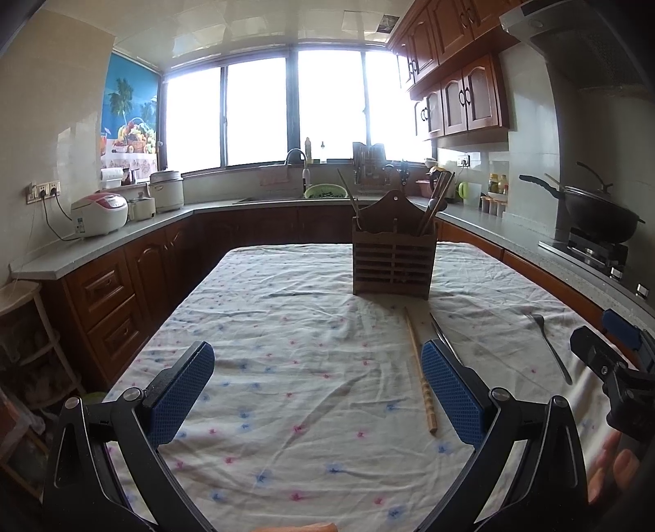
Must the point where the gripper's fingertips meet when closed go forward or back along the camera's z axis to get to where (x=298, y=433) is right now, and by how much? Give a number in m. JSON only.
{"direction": "forward", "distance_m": 0.063}

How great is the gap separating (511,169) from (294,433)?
130.4 centimetres

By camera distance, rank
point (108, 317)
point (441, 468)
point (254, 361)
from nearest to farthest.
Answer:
point (441, 468) < point (254, 361) < point (108, 317)

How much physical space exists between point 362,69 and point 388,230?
226.1 cm

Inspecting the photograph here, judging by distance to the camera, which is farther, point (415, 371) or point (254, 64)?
point (254, 64)

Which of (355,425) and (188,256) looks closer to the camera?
(355,425)

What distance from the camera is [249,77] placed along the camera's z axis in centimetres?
184.1

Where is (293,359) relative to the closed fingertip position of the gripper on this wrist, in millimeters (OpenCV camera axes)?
(-26, 77, 165)

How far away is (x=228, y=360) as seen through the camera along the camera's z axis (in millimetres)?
289

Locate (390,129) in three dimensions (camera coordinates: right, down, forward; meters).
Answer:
(0.697, -1.278, 2.009)

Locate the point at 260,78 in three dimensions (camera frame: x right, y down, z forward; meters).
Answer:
(-0.518, -1.789, 1.851)

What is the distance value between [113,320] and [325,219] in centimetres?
129.5

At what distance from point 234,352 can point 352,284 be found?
27.6 cm

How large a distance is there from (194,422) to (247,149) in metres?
2.34

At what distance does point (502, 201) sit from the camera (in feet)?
3.26

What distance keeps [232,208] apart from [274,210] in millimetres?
277

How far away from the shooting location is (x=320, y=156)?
1.97 m

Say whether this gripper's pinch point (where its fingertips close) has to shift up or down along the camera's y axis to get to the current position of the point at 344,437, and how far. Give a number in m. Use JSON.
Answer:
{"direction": "down", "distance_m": 0.116}

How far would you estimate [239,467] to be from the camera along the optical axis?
0.508 ft

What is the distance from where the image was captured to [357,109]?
1959 mm

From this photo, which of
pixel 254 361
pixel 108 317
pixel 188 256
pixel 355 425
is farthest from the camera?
pixel 188 256

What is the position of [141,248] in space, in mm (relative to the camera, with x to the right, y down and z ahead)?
(-839, -97, 1013)

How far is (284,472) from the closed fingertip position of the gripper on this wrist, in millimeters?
134

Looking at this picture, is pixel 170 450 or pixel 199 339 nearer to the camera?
pixel 170 450

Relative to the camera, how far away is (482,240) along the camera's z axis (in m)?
0.78

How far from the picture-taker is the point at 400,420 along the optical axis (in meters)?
0.20

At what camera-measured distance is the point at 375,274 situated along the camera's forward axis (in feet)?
1.44
